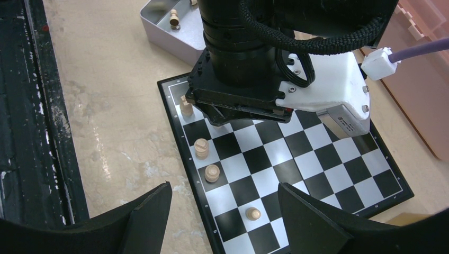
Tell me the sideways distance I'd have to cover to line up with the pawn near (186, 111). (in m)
Left 0.053 m
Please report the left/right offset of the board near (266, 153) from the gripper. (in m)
Right 0.055 m
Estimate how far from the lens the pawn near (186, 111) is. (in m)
0.311 m
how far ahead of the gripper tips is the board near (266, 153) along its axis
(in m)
0.127 m
